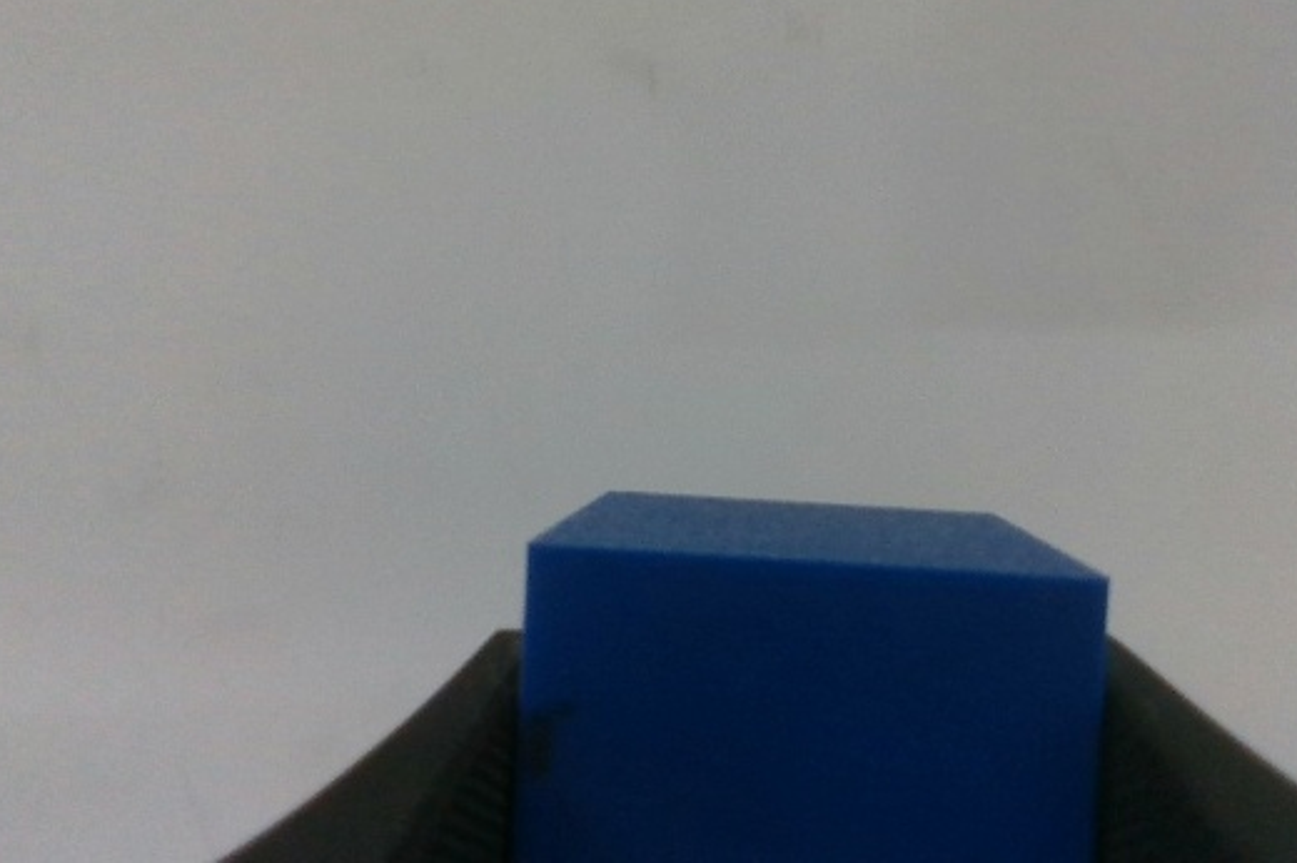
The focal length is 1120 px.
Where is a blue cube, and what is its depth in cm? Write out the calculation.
Position in the image: (811, 677)
Edges: (522, 676), (1100, 694)
Size in the image = √((1100 − 522)² + (694 − 676)²) = 578 px
Physical size ≈ 5.1 cm
Distance from the camera = focal length × physical size ÷ size in the image = 1120 × 5.1 ÷ 578 = 9.9 cm
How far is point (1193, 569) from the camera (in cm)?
21.9
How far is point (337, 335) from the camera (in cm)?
22.7
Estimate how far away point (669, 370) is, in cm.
22.4
